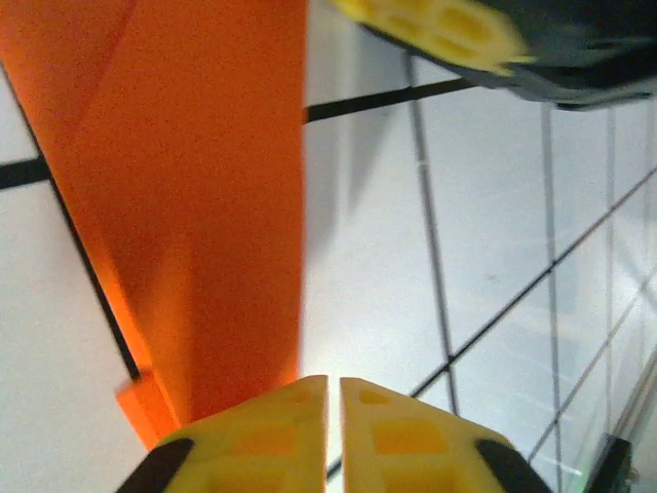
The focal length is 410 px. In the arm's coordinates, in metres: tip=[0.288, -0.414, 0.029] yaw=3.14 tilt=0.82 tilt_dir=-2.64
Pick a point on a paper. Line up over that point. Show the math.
Paper: pixel (206, 205)
Spot straight below the gripper: (289, 375)
Gap right in the picture ~ -0.022 m
Gap up in the picture ~ 0.044 m
Picture right, in the arm's axes = (cos(yaw), sin(yaw)) = (cos(3.14), sin(3.14)) = (-1.000, 0.002)
Picture up, in the arm's axes = (-sin(yaw), cos(yaw)) = (-0.002, -1.000)
Move = gap right * picture right + gap up * picture up = -0.022 * (-1.000, 0.002) + 0.044 * (-0.002, -1.000) = (0.022, -0.044) m
New position = tip + move = (0.288, -0.414) + (0.022, -0.044) = (0.310, -0.458) m
Distance to move = sqrt(0.022**2 + (-0.044)**2) = 0.049 m
Lined up before the move (within 0.02 m)? 0.049 >= 0.02, so no
